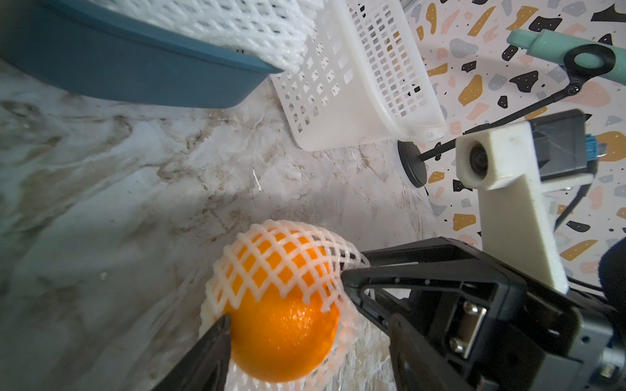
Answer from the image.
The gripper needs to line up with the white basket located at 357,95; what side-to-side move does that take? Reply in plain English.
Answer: The off-center distance of the white basket located at 357,95 from the gripper centerline is 3.1 cm right.
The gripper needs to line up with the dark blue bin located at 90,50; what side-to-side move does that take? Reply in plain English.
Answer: The off-center distance of the dark blue bin from the gripper centerline is 8.6 cm left.
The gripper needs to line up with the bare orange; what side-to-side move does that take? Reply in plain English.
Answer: The off-center distance of the bare orange from the gripper centerline is 1.1 cm left.
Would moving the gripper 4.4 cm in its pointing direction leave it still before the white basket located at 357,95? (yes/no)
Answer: Yes
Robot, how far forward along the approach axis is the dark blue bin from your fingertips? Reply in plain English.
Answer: The approach depth from the fingertips to the dark blue bin is about 4.1 cm.
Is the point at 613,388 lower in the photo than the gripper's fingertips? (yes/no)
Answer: Yes.
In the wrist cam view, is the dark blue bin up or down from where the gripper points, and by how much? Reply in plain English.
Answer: In the gripper frame, the vertical correction needed to align with the dark blue bin is 9.9 cm up.
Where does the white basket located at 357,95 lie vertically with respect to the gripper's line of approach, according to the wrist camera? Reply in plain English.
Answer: In the eye-in-hand camera, the up/down gap between the gripper's aim and the white basket located at 357,95 is 8.2 cm up.
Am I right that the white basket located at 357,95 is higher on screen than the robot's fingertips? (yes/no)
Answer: Yes.
